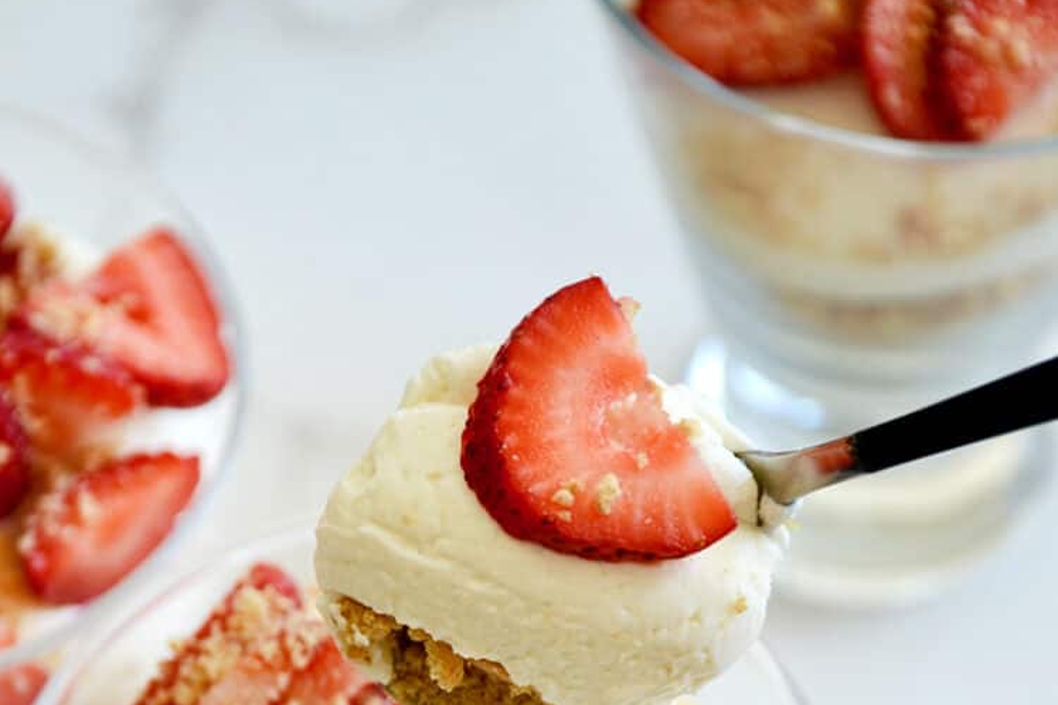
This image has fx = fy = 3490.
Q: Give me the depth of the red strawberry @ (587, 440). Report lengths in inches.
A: 12.4 in from the camera.
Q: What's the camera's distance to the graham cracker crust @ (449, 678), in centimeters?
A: That's 32.5 cm.
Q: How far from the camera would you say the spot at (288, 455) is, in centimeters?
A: 46.4 cm or so.
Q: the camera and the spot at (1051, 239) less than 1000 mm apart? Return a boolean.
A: true
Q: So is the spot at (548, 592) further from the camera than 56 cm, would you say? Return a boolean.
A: false
